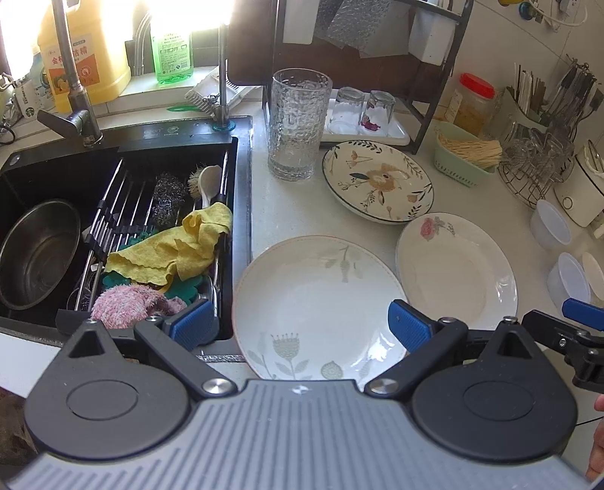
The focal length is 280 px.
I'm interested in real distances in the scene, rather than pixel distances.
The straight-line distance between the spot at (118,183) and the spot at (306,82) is 38.1 cm.
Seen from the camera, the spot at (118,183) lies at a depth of 44.5 cm.
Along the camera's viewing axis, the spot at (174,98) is 53.1 cm out.
